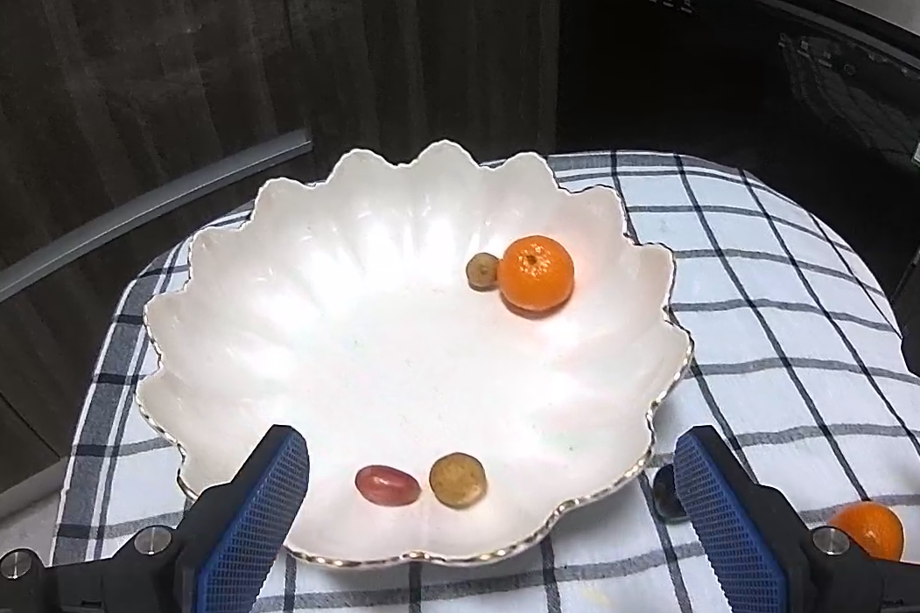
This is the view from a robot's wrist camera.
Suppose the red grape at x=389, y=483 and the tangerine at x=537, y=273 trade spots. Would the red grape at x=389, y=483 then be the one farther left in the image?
no
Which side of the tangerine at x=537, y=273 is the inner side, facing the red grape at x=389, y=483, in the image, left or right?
left
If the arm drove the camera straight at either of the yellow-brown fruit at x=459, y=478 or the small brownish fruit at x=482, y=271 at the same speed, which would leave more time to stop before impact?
the small brownish fruit
